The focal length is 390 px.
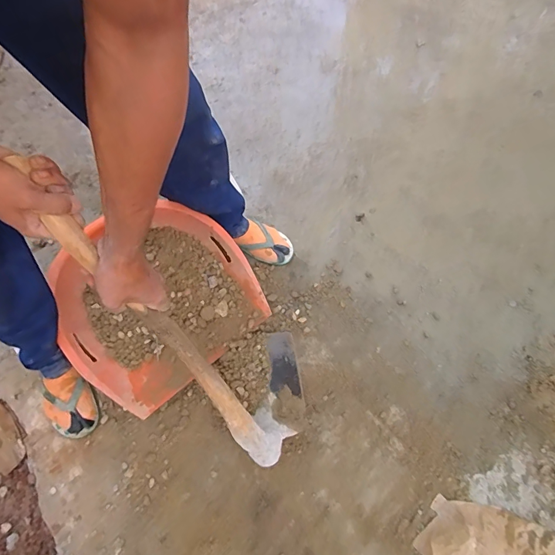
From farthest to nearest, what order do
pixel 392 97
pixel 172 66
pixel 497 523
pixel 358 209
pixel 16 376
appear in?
pixel 392 97 → pixel 358 209 → pixel 16 376 → pixel 497 523 → pixel 172 66

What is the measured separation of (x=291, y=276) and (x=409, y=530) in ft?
1.968

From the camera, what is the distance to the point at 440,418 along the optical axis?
84.6 centimetres

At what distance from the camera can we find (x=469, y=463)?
0.798 meters

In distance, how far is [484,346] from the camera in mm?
911

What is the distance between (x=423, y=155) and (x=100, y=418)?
3.754ft

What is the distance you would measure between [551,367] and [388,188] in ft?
2.033

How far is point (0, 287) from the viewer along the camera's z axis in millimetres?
641

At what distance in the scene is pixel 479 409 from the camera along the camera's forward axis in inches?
33.54

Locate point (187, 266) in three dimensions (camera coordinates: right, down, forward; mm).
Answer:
(-218, -26, 932)

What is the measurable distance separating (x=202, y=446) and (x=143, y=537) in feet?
0.630

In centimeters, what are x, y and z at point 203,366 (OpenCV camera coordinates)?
(-12.2, 14.7, 63.2)

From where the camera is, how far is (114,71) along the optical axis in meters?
0.335

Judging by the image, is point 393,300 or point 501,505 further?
point 393,300

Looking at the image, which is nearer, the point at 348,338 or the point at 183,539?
the point at 183,539

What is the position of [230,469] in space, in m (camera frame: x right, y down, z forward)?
(-0.098, 0.402, 0.806)

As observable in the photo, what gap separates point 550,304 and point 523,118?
2.105 ft

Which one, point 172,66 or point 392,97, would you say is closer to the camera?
point 172,66

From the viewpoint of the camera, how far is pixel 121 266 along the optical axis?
0.475 metres

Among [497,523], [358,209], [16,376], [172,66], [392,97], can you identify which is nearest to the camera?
[172,66]

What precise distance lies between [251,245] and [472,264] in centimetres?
58.1

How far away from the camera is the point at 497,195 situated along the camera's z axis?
1.085 meters

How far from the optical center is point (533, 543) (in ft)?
2.365
